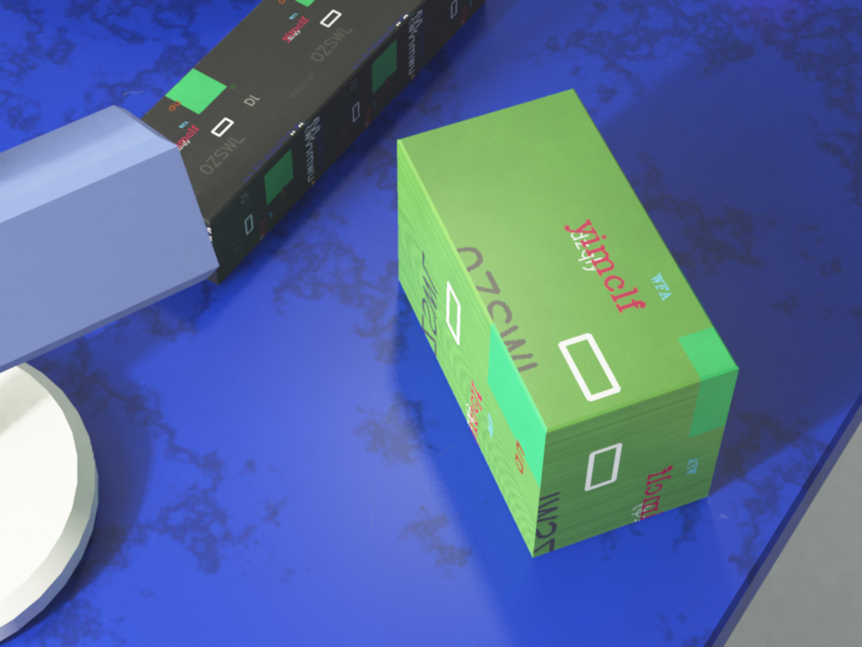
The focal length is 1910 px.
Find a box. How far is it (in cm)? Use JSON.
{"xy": [560, 320], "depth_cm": 58.0}
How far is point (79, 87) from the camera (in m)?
0.737
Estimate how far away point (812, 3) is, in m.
0.767
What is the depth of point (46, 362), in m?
0.662
